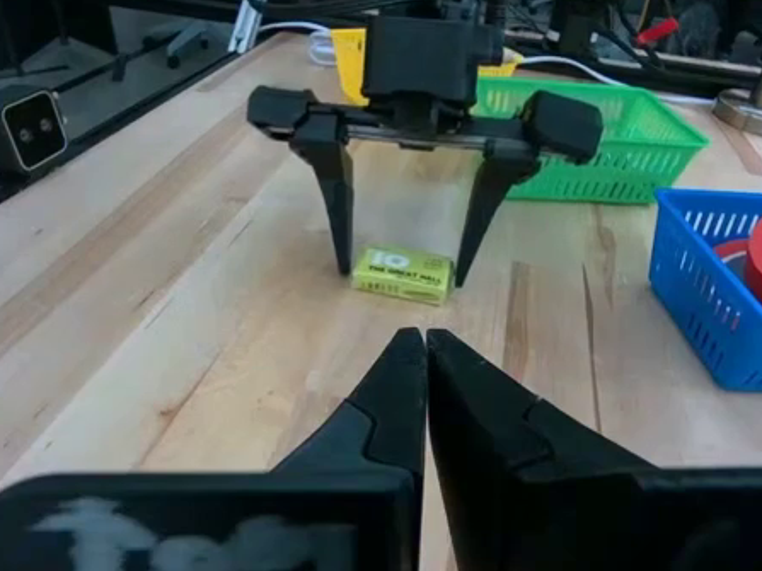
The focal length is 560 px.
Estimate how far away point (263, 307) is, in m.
0.295
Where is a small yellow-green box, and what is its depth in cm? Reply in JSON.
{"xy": [398, 273], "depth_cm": 30.9}
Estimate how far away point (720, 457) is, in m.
0.243
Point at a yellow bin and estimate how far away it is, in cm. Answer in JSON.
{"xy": [348, 38], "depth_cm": 52.3}
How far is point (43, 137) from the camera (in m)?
0.371
